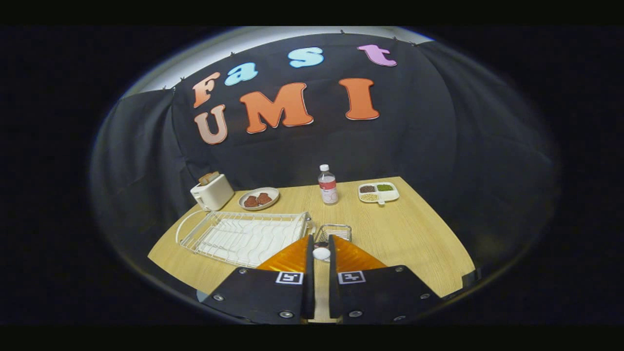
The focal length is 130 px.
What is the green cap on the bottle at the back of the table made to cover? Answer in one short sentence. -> The bottle's cap is white, not green, and it covers the bottle's opening.
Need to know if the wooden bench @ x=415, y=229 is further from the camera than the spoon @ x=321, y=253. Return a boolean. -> true
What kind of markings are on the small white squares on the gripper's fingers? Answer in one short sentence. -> They have blocky black-and-white marker patterns.
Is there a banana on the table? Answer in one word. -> No
